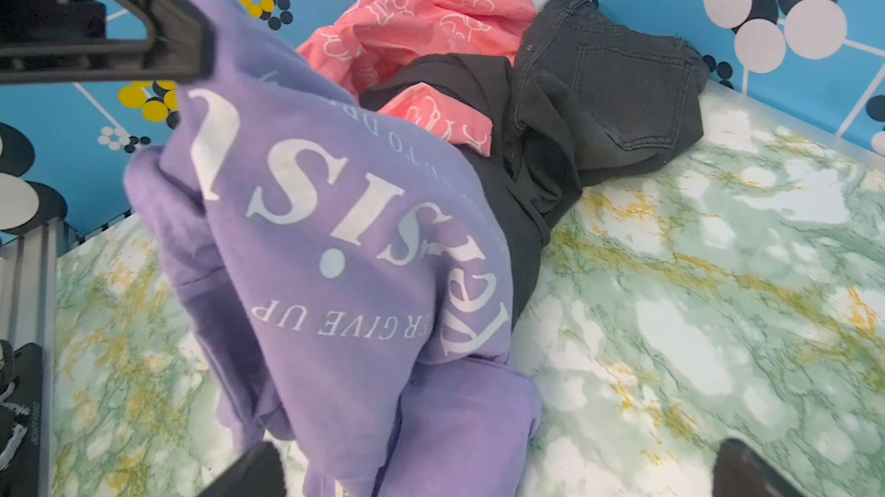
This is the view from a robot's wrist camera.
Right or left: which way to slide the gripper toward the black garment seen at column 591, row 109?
right
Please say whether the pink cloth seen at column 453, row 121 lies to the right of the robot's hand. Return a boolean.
false
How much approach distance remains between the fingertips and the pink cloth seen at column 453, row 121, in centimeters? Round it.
30
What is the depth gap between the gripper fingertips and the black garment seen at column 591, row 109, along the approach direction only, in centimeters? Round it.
37
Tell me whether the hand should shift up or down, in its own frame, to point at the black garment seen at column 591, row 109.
down
